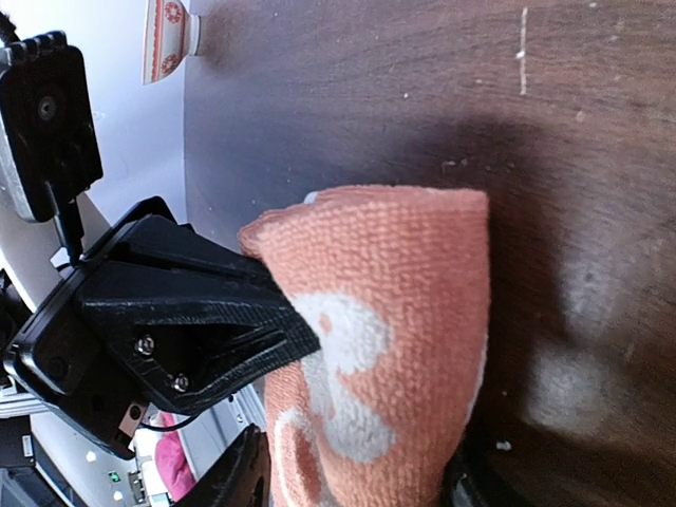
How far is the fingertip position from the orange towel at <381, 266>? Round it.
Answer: 6 cm
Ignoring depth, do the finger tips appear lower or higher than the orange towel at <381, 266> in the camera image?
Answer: lower
